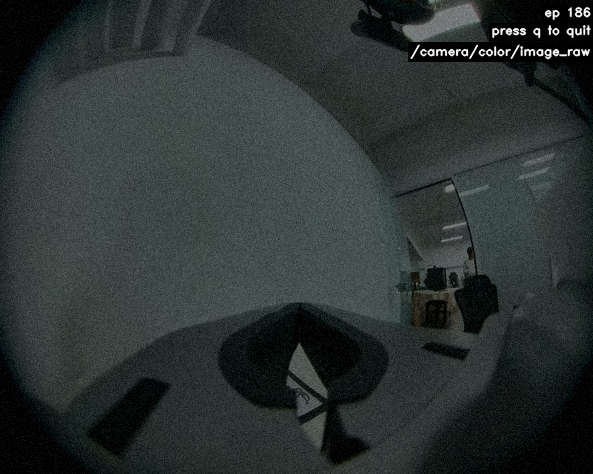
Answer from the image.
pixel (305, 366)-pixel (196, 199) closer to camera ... pixel (196, 199)
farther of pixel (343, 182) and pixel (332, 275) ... pixel (343, 182)
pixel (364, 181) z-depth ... 44 inches
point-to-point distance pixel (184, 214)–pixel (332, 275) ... 23 inches
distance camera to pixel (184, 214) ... 11 inches
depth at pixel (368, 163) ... 53 inches
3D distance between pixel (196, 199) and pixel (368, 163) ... 65 inches
